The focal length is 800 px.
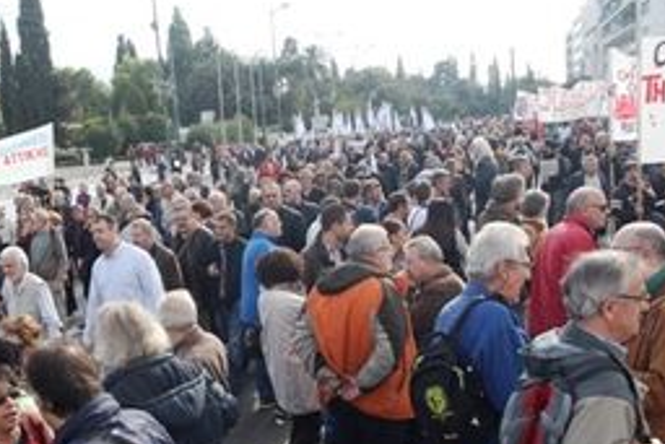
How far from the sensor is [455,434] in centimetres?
373

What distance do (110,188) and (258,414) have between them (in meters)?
11.4

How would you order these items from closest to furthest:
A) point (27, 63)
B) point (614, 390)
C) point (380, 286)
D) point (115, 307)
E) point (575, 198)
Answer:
point (614, 390), point (115, 307), point (380, 286), point (575, 198), point (27, 63)

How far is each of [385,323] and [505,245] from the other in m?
0.99

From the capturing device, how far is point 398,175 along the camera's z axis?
18.5m

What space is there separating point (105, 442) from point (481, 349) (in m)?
1.90

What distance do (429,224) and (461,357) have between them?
414cm

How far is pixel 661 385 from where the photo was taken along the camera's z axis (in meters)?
3.56

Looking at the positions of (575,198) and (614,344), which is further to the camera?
(575,198)

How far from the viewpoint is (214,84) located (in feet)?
229

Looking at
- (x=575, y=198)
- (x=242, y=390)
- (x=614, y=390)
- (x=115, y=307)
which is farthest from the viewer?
(x=242, y=390)

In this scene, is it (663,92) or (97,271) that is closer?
(97,271)

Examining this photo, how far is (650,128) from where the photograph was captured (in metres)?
8.24

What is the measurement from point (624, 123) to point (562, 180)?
2.58 m

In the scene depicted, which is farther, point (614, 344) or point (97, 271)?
point (97, 271)

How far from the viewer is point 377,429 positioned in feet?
15.1

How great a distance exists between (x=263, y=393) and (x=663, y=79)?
15.6 ft

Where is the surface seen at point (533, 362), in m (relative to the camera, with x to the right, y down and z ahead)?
(0.64, 0.46, 2.76)

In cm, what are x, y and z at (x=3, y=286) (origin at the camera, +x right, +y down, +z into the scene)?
(-300, 59, 697)

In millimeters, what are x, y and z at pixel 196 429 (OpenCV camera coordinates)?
(-589, 895, 3379)

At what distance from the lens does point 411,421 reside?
16.1 ft

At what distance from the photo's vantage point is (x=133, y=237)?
7.33 meters

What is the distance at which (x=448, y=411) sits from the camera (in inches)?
147
